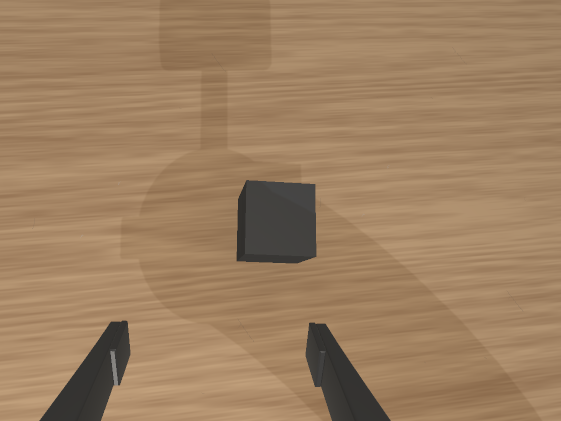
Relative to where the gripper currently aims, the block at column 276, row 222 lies 3 cm right and 2 cm up.
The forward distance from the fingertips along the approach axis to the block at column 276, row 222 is 7 cm.
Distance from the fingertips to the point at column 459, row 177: 21 cm.
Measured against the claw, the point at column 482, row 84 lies right.
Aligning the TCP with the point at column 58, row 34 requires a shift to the left.
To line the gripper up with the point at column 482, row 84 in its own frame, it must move 9 cm up.
